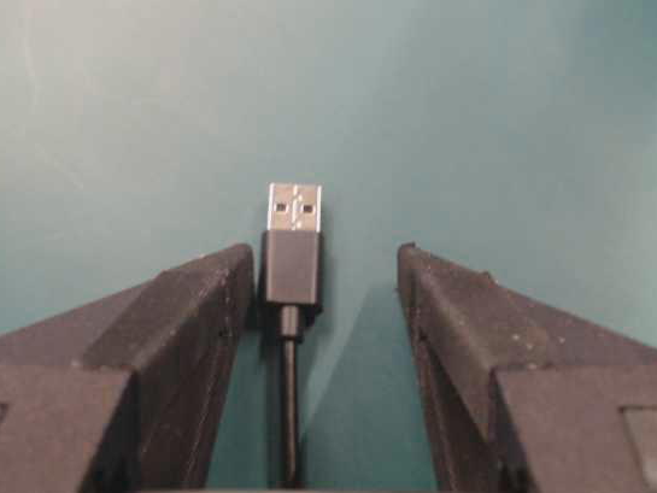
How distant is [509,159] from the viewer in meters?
0.170

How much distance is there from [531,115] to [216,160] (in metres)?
0.071

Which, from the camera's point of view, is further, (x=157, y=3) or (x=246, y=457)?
(x=157, y=3)

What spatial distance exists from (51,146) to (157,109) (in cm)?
2.5

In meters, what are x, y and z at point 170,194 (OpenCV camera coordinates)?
(-0.034, -0.011, 0.168)

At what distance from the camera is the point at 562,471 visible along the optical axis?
0.071 metres

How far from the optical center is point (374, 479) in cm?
13.7

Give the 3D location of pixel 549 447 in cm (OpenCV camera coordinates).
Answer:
(2.1, 1.9, 7.4)

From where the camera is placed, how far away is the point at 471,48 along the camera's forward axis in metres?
0.185

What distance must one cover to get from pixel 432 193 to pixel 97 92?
0.261 ft

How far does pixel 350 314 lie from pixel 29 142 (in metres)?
0.081

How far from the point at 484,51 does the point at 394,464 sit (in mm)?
100

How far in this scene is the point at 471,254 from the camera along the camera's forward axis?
159 mm

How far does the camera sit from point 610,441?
0.243 ft

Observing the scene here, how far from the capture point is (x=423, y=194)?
0.166m

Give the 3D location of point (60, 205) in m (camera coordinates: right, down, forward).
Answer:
(-0.057, -0.009, 0.166)

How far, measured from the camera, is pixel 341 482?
0.137 metres

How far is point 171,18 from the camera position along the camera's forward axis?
0.189m

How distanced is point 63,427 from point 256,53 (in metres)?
0.128

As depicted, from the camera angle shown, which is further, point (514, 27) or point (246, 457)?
point (514, 27)
